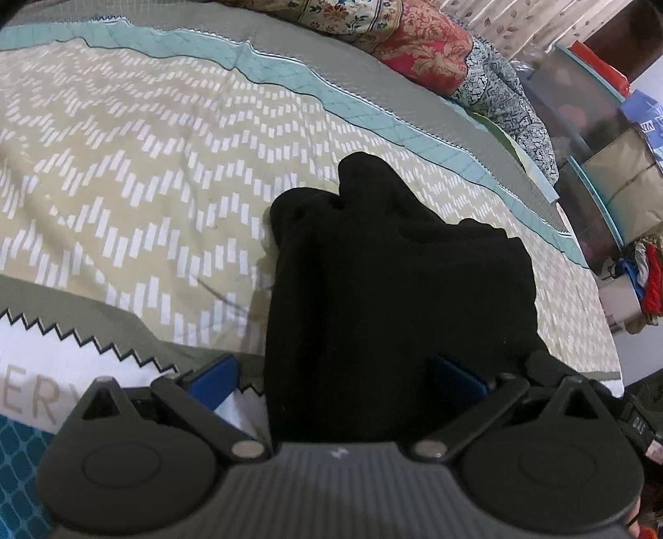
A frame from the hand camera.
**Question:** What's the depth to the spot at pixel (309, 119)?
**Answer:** 25.1 cm

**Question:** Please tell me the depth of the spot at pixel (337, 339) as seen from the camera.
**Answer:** 12.3 cm

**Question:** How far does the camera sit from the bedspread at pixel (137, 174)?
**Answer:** 13.0 cm

